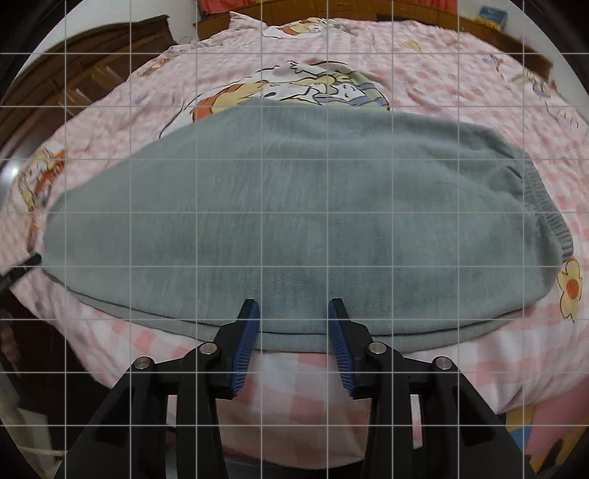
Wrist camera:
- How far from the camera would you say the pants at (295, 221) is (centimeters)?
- 13.1 centimeters
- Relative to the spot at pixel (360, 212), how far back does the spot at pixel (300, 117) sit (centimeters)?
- 4.1 centimeters
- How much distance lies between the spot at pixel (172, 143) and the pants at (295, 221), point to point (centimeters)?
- 16.8 centimeters
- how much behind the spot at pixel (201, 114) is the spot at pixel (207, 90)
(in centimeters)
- 9.3 centimeters
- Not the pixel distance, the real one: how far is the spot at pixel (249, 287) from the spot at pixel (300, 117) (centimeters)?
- 14.1 centimeters
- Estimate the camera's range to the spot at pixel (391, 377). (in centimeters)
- 6.0 centimeters
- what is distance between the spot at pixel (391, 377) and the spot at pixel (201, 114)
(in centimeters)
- 31.9 centimeters
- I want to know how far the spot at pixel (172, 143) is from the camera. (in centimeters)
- 19.1 centimeters
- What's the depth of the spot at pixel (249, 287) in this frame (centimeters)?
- 12.3 centimeters
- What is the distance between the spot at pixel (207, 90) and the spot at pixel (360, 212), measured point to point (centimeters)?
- 40.4 centimeters
